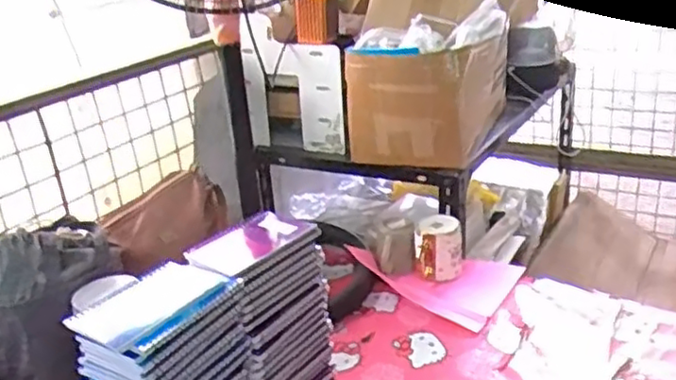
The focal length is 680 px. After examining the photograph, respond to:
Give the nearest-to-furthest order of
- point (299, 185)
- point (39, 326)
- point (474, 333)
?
point (39, 326), point (474, 333), point (299, 185)

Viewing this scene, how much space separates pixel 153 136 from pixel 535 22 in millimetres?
962

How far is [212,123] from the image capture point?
128.7cm

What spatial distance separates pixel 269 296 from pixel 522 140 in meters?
1.475

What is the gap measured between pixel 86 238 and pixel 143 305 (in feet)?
1.238

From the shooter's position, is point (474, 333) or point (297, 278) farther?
point (474, 333)

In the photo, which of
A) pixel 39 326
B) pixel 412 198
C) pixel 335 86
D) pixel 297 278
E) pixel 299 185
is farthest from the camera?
pixel 412 198

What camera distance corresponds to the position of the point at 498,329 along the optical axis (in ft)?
3.427

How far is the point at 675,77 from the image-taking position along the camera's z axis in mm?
1759

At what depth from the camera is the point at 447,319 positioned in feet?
3.543

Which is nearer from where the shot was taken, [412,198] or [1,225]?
[1,225]

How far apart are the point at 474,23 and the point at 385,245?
41.1 centimetres

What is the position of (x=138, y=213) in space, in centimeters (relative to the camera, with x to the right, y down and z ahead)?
(-34.0, 3.9, 116.3)

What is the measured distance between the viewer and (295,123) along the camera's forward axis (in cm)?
143.0

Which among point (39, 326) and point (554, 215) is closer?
point (39, 326)

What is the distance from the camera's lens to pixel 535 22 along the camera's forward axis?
1665 mm

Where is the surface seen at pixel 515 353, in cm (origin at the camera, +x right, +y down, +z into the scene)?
(25.7, 23.5, 98.6)

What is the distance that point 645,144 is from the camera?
1845 mm

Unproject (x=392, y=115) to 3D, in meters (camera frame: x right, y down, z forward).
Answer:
(0.095, -0.130, 1.194)

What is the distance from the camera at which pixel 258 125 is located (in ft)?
4.434

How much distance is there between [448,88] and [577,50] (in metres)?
0.836

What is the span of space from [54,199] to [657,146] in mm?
1510

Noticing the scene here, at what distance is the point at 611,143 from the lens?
1885 millimetres
